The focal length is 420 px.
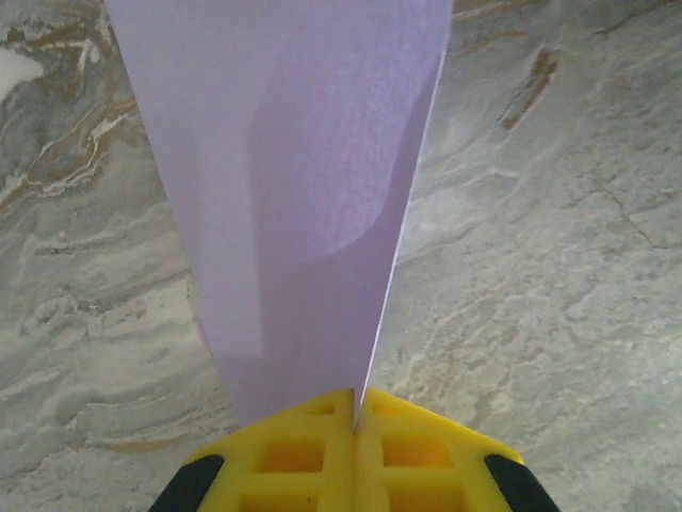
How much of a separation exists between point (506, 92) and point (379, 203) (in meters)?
0.043

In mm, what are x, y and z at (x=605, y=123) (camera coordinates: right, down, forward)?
(65, -33, 104)

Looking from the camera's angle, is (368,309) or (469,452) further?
(368,309)

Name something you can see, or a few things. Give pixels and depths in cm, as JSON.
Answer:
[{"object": "paper", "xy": [298, 203], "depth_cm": 10.9}]

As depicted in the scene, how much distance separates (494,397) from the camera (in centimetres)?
10.2

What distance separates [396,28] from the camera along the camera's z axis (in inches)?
4.33

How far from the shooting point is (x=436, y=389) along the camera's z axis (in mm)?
103

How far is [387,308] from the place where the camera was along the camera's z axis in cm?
10.6

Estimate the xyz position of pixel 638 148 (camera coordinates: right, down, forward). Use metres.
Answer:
(0.073, -0.027, 0.103)

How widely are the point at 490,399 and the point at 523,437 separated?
1.2 centimetres

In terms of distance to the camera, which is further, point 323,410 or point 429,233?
point 429,233

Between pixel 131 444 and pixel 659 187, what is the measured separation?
149mm

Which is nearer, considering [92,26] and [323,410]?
[323,410]

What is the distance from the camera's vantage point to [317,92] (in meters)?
0.110

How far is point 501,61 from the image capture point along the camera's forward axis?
108mm

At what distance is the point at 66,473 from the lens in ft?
0.362

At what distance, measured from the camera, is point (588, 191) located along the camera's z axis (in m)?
0.103

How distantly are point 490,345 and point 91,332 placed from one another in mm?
105
